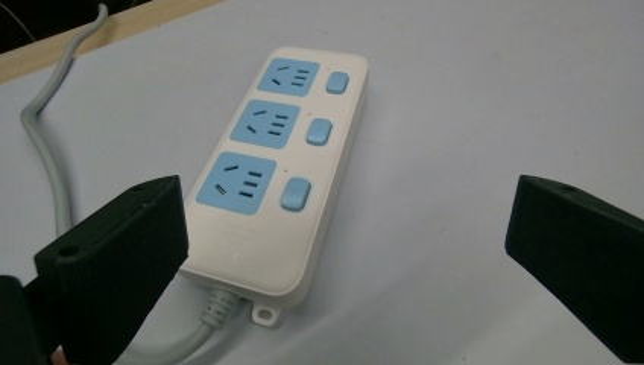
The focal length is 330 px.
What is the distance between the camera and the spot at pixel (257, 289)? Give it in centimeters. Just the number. 14.2
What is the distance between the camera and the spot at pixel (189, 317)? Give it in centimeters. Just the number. 16.5
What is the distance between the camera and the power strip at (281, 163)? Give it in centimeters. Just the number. 17.6
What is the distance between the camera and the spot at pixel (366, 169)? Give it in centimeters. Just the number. 20.5
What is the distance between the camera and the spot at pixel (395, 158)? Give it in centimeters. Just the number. 20.7
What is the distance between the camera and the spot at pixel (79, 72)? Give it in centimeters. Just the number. 28.3
